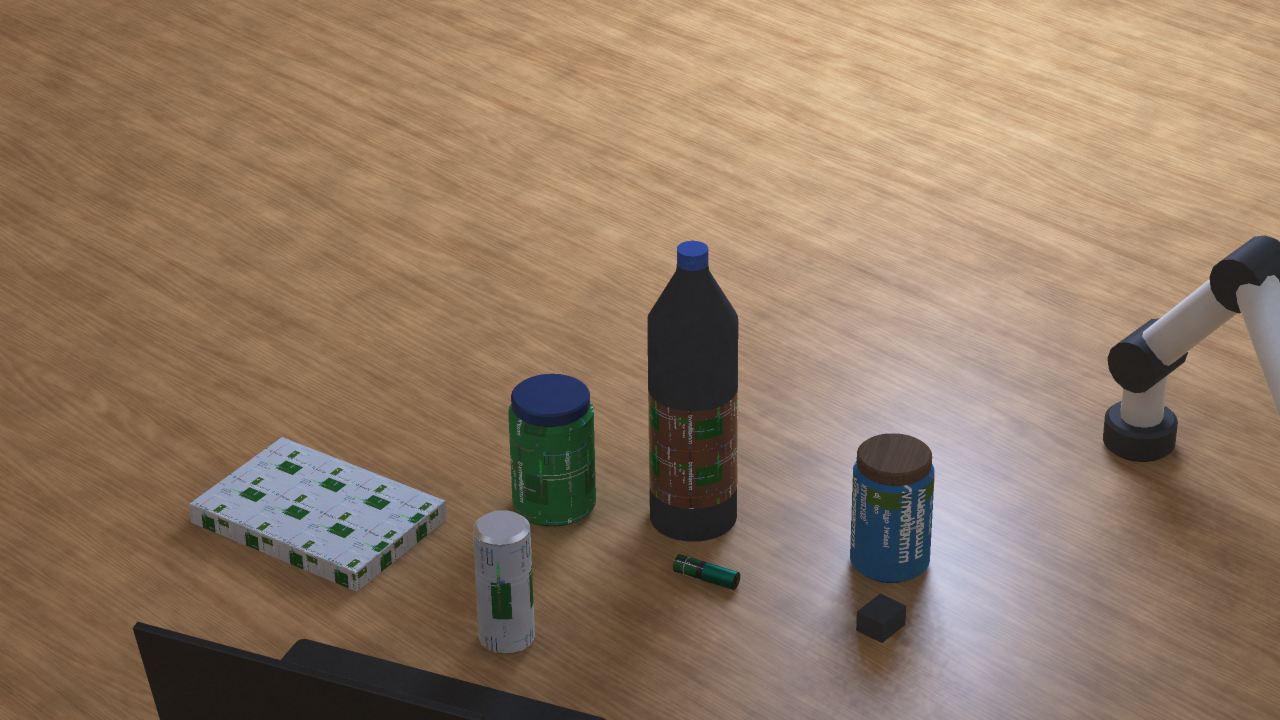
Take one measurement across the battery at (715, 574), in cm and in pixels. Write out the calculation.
Physical size ≈ 6.9 cm
Endpoints: (674, 562), (739, 581)
Apparent size = √((739 - 674)² + (581 - 562)²) = 68 px
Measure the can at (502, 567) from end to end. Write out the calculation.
Physical size ≈ 14.0 cm
Endpoints: (500, 510), (506, 653)
Apparent size = √((506 - 500)² + (653 - 510)²) = 143 px
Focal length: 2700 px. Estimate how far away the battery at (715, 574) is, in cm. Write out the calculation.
Depth = focal length · physical size / apparent size = 2700 · 6.9 / 68 = 274.0 cm
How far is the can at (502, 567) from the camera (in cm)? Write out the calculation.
Depth = focal length · physical size / apparent size = 2700 · 14.0 / 143 = 264.3 cm
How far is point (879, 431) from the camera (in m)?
2.860
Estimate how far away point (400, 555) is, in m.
2.679
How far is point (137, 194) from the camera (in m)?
3.327
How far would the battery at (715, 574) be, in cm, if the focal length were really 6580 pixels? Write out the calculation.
Depth = focal length · physical size / apparent size = 6580 · 6.9 / 68 = 667.7 cm
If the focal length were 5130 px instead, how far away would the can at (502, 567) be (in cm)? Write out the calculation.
Depth = focal length · physical size / apparent size = 5130 · 14.0 / 143 = 502.2 cm
